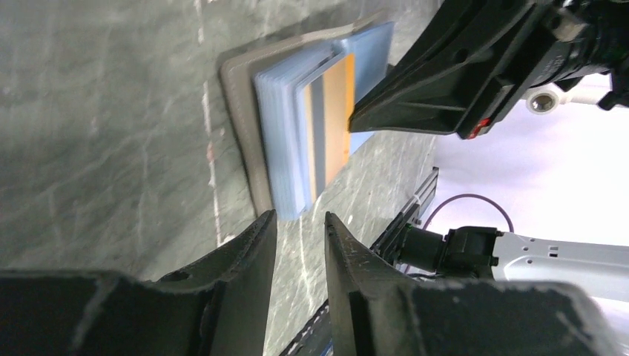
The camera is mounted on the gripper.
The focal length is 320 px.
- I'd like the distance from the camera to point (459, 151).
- 28.1 inches
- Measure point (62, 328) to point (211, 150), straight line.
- 5.1 inches
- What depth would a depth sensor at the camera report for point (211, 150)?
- 6.1 inches
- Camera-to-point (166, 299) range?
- 1.7 inches
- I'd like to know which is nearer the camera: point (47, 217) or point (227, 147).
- point (47, 217)
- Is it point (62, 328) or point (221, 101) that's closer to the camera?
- point (62, 328)
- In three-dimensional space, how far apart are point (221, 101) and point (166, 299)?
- 5.0 inches
